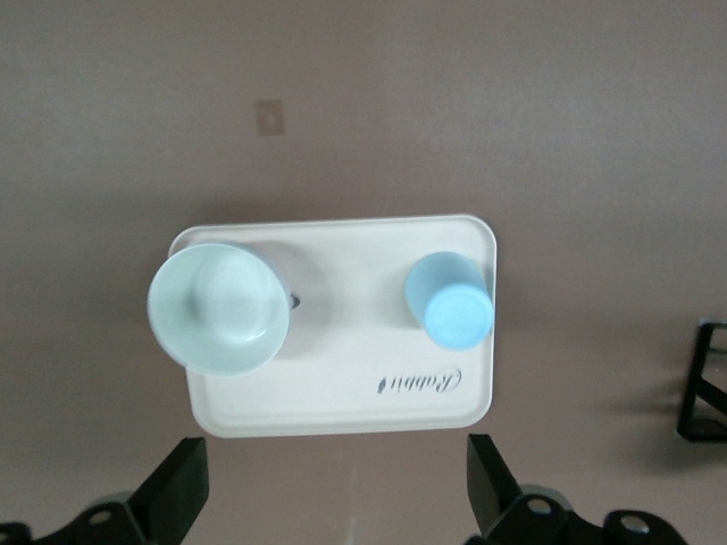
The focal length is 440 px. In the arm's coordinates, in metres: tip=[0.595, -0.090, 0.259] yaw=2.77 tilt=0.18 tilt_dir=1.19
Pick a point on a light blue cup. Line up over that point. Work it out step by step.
Light blue cup: at (445, 290)
Where the gripper would land: (356, 267)
Error right in the image ≈ 0.071 m
Error up in the image ≈ 0.003 m
Image right, in the arm's axes = (cos(yaw), sin(yaw)) = (cos(2.77), sin(2.77)) = (-0.932, 0.363)
Image up, in the arm's axes = (-sin(yaw), cos(yaw)) = (-0.363, -0.932)
Move = error right × image right + error up × image up = 0.071 × (-0.932, 0.363) + 0.003 × (-0.363, -0.932) = (-0.067, 0.023) m
New position = tip + move = (0.595, -0.090) + (-0.067, 0.023) = (0.528, -0.067) m
Distance to move = √((-0.067)² + 0.023²) = 0.071 m
Already lined up (within 0.02 m)? 0.071 ≥ 0.02, so no
